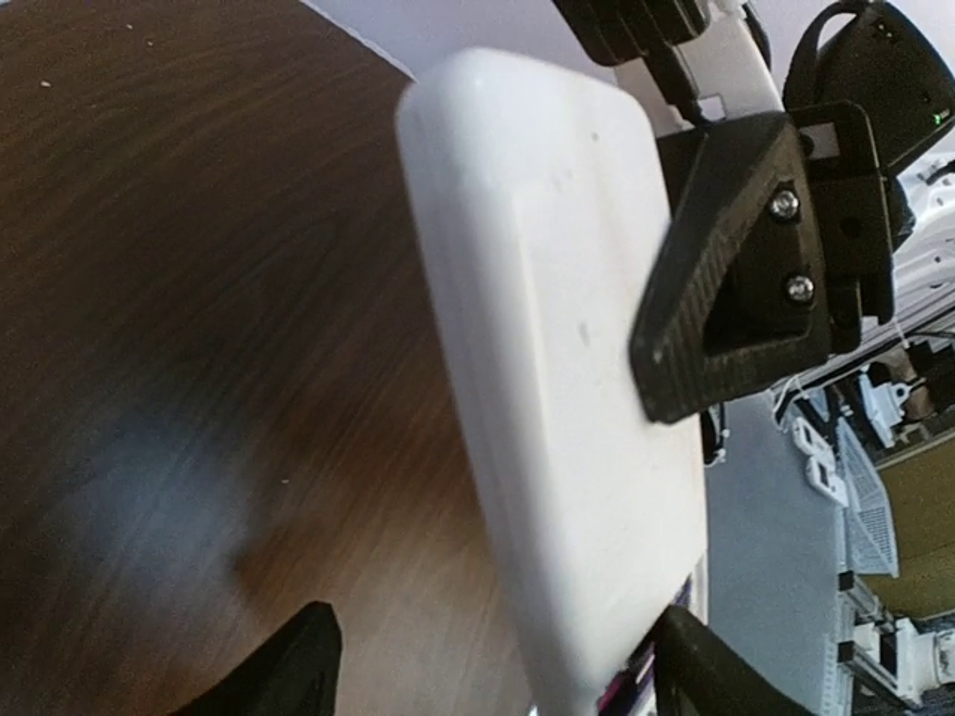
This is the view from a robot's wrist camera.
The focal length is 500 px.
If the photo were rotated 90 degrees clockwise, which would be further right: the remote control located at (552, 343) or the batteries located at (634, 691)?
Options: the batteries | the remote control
the remote control

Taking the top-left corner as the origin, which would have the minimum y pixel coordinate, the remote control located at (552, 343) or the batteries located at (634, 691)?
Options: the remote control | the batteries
the remote control

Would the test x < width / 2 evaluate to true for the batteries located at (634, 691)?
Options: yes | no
no

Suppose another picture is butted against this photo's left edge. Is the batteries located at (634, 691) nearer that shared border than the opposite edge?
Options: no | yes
no

